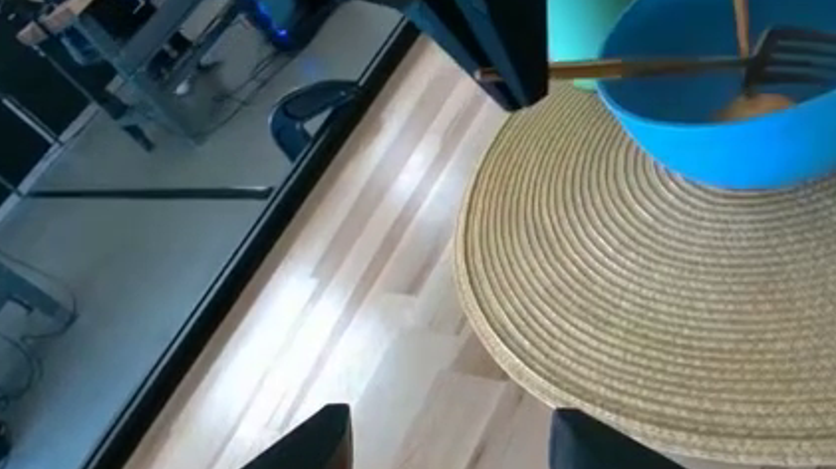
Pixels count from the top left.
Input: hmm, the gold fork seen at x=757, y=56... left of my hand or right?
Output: right
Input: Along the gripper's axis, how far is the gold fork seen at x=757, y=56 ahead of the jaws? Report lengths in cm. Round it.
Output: 24
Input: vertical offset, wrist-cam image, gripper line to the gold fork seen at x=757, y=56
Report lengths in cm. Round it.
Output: 7 up
